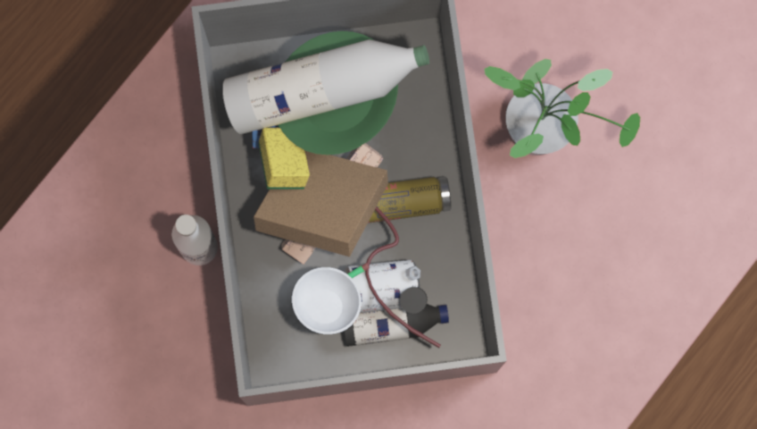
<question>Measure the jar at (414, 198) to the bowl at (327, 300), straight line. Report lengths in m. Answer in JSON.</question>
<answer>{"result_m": 0.23}</answer>
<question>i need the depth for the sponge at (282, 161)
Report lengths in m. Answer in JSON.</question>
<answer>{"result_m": 2.93}</answer>
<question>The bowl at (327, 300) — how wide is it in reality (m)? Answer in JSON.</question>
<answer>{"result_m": 0.11}</answer>
